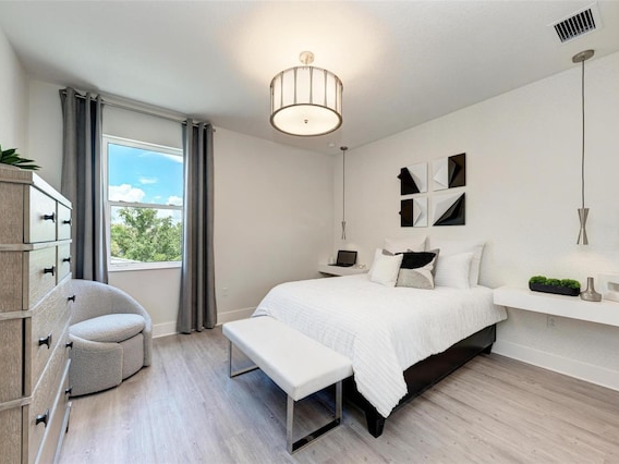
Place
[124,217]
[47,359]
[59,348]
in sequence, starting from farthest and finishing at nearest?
[124,217], [59,348], [47,359]

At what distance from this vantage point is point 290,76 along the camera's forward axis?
1898 mm

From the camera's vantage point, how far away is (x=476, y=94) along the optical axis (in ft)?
9.31

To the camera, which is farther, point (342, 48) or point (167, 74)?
point (167, 74)

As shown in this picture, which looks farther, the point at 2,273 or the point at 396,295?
the point at 396,295

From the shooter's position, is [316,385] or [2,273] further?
[316,385]

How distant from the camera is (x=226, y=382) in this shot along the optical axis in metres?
2.24

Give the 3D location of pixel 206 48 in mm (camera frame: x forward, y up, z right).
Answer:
(2141, 1437, -804)

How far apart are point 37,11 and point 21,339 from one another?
221 cm

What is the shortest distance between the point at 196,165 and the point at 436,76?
2769mm

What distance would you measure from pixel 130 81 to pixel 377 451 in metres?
3.56

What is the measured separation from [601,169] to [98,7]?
3935 millimetres

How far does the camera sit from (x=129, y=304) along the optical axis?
2.62 meters

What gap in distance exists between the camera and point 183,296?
3280mm

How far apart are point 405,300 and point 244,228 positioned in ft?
8.07

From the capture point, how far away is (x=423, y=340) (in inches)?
76.7

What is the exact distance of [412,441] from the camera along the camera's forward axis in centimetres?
164

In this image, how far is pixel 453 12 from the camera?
180cm

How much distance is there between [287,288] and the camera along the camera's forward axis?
267 centimetres

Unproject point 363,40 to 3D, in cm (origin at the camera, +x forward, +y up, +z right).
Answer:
(205, 143, 40)

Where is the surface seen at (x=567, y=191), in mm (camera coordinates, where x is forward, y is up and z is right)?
(2455, 366, 2302)

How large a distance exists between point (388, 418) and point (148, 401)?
171 cm

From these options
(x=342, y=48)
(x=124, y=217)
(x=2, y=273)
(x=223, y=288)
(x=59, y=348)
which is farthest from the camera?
(x=223, y=288)
